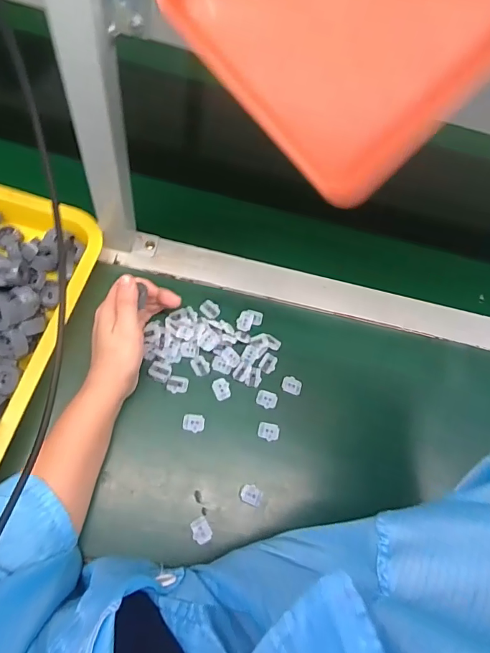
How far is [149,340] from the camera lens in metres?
0.464

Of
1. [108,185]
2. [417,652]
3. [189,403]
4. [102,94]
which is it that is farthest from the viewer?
[189,403]

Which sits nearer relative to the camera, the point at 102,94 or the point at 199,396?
the point at 102,94

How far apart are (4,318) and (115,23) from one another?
26.6cm

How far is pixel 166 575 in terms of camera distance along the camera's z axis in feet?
1.033

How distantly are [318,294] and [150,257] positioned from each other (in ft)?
0.716

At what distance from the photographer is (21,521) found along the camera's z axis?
335 mm

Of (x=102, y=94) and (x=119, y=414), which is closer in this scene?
(x=102, y=94)

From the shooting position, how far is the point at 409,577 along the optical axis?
24.8cm

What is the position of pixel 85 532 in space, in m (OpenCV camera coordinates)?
(-0.140, 0.181, 0.386)

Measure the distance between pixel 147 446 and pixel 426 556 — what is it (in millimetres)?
269

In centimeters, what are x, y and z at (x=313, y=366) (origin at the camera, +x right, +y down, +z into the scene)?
(7.9, 4.6, 49.4)

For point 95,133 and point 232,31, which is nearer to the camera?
point 232,31

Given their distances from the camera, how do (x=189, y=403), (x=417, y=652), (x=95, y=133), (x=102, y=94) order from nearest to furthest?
(x=417, y=652) < (x=102, y=94) < (x=95, y=133) < (x=189, y=403)

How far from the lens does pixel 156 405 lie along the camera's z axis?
44.4cm

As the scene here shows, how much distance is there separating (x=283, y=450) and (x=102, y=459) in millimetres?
180

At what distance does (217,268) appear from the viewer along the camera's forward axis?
52.8 centimetres

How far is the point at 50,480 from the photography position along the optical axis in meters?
0.362

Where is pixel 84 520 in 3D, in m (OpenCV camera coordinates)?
(-0.141, 0.171, 0.386)

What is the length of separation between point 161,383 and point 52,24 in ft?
1.033

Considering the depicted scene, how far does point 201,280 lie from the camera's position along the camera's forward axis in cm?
51.3

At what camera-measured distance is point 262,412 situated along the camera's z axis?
0.461 metres

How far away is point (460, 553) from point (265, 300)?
1.069ft
